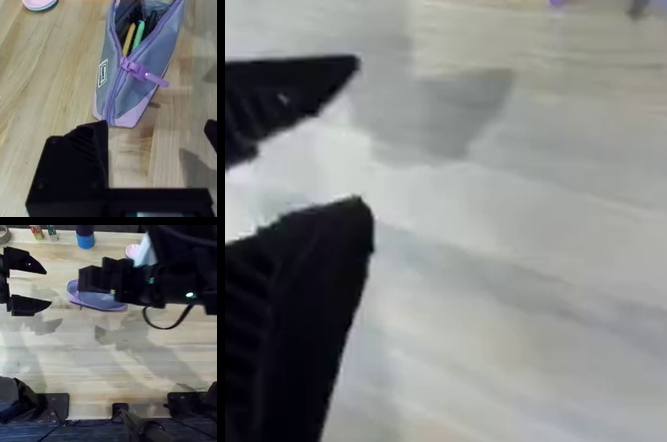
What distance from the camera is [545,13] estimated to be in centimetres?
42.8

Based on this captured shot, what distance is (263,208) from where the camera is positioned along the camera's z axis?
0.551 metres

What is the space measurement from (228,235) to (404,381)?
158mm

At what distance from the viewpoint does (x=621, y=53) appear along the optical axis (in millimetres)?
405

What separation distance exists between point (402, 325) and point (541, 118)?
0.144 m

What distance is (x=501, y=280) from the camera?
1.486 feet

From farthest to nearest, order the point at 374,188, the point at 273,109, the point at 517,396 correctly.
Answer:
the point at 374,188 > the point at 517,396 > the point at 273,109

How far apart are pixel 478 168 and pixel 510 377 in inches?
4.35

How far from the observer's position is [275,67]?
349 millimetres

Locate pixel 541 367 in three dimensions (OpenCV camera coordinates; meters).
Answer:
(0.049, 0.075, 0.443)

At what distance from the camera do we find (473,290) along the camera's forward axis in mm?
464

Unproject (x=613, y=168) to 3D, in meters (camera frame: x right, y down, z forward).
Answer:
(0.082, -0.026, 0.411)

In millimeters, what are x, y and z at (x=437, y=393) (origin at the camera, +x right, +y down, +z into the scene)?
(-3, 93, 481)

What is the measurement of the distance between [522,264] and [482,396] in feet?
0.247

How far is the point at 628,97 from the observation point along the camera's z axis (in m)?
0.404

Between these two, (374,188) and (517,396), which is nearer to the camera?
(517,396)

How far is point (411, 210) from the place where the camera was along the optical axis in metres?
0.485

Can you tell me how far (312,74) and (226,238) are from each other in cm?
24.9

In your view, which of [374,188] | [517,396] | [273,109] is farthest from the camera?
[374,188]

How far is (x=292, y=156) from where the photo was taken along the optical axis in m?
0.535

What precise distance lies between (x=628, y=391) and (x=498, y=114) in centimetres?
15.4
